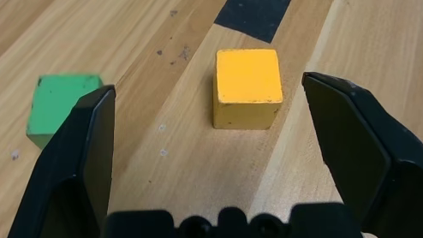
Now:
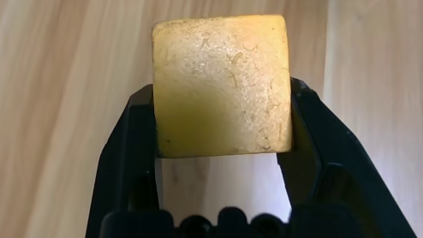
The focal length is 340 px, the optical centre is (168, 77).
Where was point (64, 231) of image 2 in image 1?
[39, 69]
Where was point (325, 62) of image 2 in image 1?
[332, 5]
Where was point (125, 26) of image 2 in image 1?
out of view
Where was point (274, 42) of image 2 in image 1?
moved
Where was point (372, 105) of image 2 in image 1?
[368, 45]
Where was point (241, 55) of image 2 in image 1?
moved
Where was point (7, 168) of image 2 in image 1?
[11, 10]
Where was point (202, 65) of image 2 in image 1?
moved
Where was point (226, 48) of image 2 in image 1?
moved
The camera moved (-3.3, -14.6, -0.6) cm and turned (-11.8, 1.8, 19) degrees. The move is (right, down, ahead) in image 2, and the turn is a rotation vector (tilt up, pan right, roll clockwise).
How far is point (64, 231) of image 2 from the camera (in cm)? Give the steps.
In image 1: (39, 69)
Lens distortion: small
With the camera's turn undone = (39, 69) rotated by (11.8, -1.8, -19) degrees = (18, 44)
Disparity in y = 44 - 231 = -187 px
Pixels from centre = 44 - 77 = -33 px
Depth = (focal length * move down - pixels from centre * move ahead) / disparity = (340 * (-14.6) - (-33) * (-0.6)) / (-187) = (-4964 - 19.8) / (-187) = -4983.8 / (-187) = 26.7 cm
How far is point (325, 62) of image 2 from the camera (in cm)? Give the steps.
In image 1: (332, 5)
Lens distortion: small
With the camera's turn undone = (332, 5) rotated by (11.8, -1.8, -19) degrees = (286, -123)
Disparity in y = -123 - 62 = -185 px
Pixels from centre = -123 - 77 = -200 px
Depth = (focal length * move down - pixels from centre * move ahead) / disparity = (340 * (-14.6) - (-200) * (-0.6)) / (-185) = (-4964 - 120) / (-185) = -5084 / (-185) = 27.5 cm
